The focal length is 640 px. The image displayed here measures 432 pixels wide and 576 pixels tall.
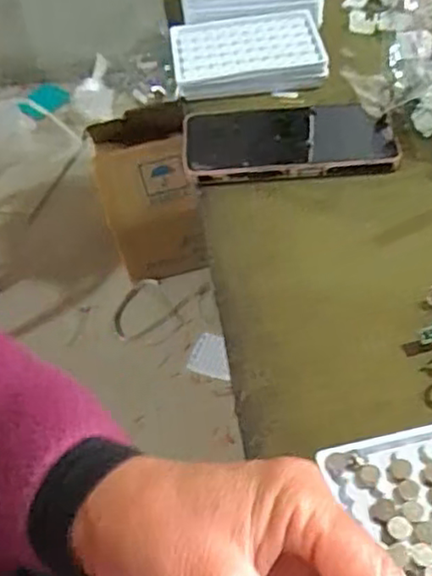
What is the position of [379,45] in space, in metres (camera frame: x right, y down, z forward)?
(0.151, -0.219, 0.598)

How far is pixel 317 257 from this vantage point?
1.472ft

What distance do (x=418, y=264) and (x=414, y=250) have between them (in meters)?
0.02

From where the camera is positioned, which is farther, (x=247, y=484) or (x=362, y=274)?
(x=362, y=274)

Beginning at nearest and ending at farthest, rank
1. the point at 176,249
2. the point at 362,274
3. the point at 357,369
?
the point at 357,369
the point at 362,274
the point at 176,249

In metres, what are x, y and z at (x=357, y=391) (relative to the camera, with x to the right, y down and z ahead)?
(0.086, 0.063, 0.376)

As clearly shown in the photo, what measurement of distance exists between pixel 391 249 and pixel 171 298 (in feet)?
3.10

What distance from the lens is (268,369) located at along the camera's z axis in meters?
0.40

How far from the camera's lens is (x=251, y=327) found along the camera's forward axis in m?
0.42

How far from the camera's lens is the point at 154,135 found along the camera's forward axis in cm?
135.3

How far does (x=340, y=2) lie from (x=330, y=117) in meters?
0.20

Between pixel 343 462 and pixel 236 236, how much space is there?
8.10 inches

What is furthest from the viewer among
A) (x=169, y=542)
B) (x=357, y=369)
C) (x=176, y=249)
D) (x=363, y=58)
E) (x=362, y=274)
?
(x=176, y=249)

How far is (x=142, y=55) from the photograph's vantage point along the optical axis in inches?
72.66

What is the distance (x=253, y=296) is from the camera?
434 millimetres

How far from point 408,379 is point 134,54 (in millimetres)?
1655

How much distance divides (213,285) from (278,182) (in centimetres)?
86.1

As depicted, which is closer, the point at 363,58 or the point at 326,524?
the point at 326,524

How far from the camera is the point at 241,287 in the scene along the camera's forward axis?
0.44 m

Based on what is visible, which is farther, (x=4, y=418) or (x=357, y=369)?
(x=357, y=369)

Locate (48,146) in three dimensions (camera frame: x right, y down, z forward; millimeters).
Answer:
(-417, -353, 1755)

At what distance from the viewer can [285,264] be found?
448 millimetres

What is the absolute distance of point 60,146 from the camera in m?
1.75
